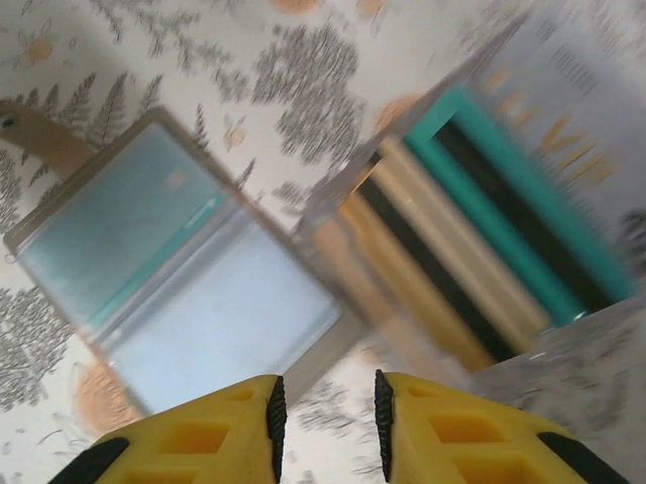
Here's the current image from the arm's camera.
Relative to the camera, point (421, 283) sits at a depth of 15 centimeters.
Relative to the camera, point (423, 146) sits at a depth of 15 centimeters.
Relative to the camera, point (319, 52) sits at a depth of 21 centimeters.
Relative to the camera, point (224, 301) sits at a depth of 18 centimeters.
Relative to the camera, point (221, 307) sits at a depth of 18 centimeters.
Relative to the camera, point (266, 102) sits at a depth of 21 centimeters.
